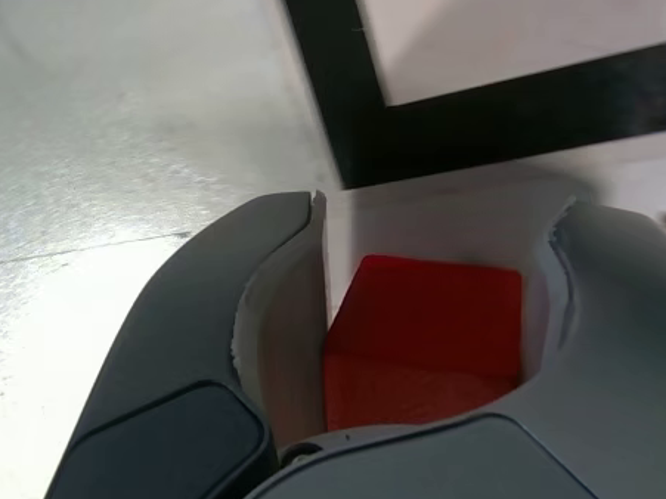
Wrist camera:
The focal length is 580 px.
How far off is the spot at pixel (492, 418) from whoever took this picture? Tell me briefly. The camera is separated from the spot at pixel (492, 418) by 6.2 centimeters.
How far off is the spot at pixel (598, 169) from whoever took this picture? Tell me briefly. The camera is separated from the spot at pixel (598, 169) by 12.7 centimeters.
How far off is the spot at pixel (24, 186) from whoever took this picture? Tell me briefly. The camera is separated from the spot at pixel (24, 186) by 17.8 centimeters.
